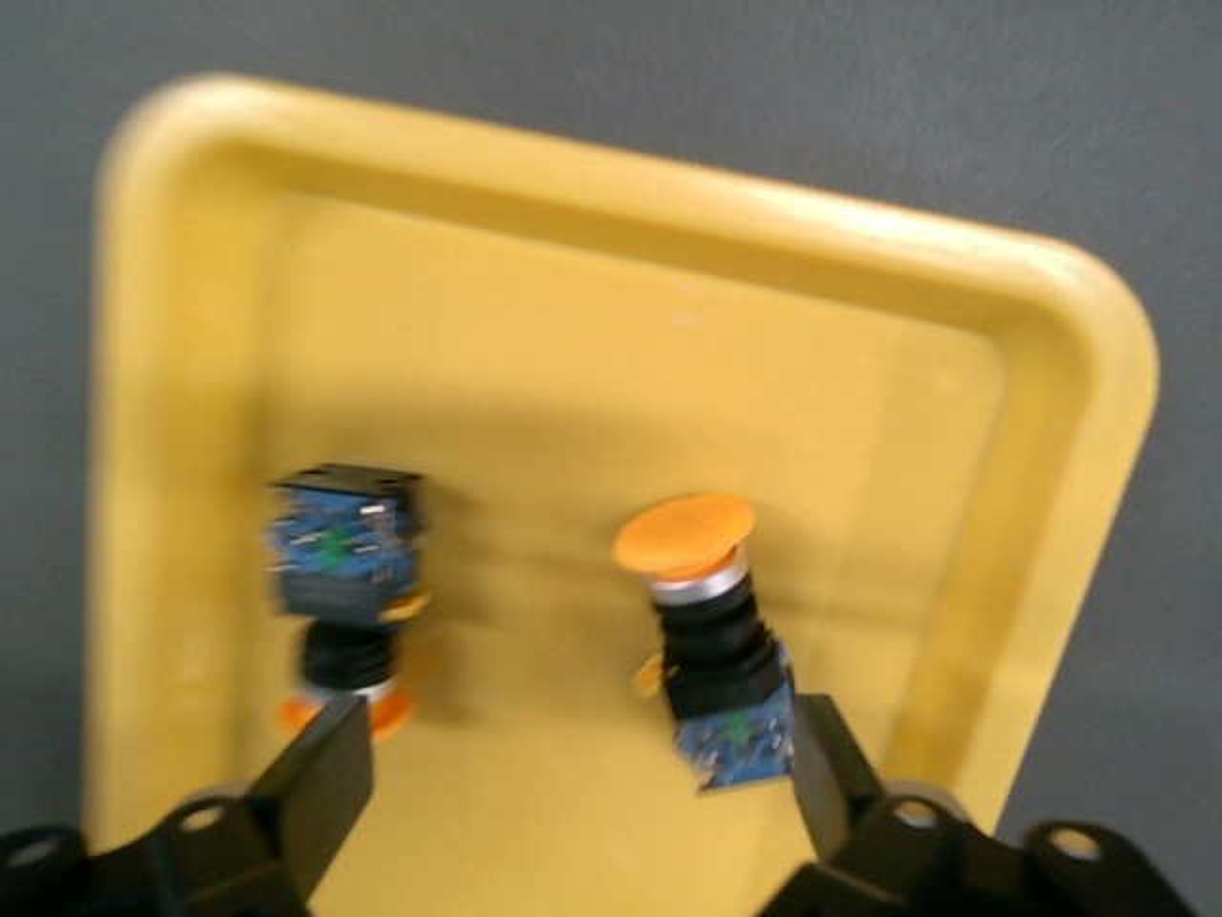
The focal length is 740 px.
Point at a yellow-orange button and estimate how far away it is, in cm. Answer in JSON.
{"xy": [680, 539], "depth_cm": 19.6}
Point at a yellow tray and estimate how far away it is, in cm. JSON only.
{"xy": [575, 333], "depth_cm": 21.4}
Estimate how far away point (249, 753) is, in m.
0.259
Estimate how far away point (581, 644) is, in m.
0.237
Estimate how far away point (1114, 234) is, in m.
0.194
